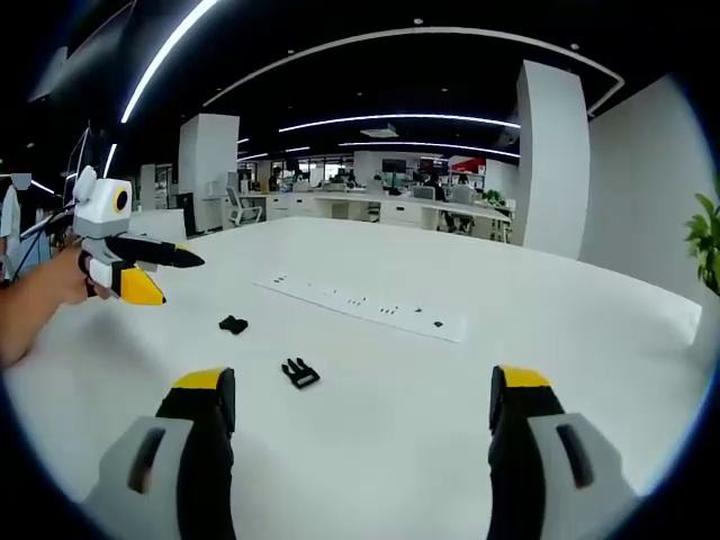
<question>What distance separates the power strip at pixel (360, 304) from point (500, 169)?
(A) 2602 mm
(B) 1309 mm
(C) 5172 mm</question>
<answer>(C) 5172 mm</answer>
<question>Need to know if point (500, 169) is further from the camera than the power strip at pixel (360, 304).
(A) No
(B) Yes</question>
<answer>(B) Yes</answer>
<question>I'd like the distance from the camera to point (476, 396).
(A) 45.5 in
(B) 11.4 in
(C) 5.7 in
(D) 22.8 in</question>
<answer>(C) 5.7 in</answer>
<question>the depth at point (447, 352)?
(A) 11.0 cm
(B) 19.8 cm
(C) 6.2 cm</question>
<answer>(B) 19.8 cm</answer>
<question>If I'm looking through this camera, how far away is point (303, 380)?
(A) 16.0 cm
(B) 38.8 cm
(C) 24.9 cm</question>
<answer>(A) 16.0 cm</answer>
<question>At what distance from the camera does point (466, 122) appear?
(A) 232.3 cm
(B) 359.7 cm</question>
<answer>(B) 359.7 cm</answer>
